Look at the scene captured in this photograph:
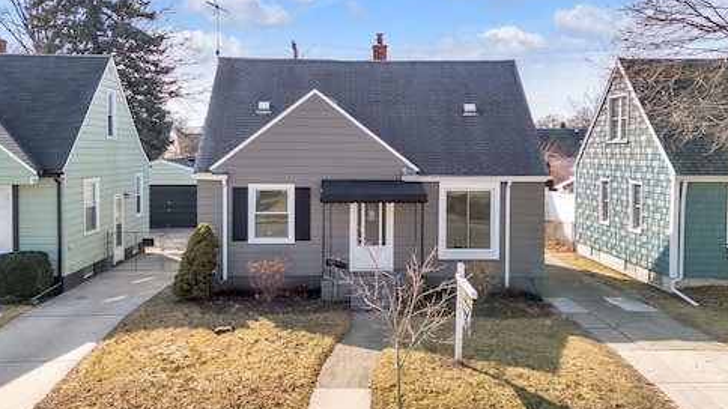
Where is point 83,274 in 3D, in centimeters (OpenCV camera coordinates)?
(-725, 180, 1542)

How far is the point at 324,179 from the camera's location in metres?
13.9

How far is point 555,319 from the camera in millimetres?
12059

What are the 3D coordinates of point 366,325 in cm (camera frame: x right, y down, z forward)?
(4, 231, 1150)

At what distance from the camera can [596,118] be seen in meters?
18.9

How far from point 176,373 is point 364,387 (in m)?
2.71

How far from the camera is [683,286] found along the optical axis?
1490cm

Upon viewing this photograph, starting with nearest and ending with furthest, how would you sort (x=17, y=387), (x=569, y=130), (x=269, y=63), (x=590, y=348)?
1. (x=17, y=387)
2. (x=590, y=348)
3. (x=269, y=63)
4. (x=569, y=130)

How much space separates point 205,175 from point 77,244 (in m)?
4.13

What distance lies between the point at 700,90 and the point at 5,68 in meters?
17.4

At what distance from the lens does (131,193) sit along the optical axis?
19.4 meters

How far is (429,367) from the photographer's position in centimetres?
882

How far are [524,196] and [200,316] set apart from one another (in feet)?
25.4

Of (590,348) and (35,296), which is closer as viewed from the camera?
(590,348)

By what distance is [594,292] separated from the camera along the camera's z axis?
1485 cm

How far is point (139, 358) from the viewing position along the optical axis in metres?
9.21

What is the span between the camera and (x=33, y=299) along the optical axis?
13.1 meters

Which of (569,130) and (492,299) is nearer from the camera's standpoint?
(492,299)

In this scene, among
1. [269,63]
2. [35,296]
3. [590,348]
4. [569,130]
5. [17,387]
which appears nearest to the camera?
[17,387]

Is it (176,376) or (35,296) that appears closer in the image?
(176,376)

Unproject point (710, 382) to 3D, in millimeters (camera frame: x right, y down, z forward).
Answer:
(4999, 2565, 8785)

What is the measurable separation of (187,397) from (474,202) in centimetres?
844

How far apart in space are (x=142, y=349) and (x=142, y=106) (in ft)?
71.3
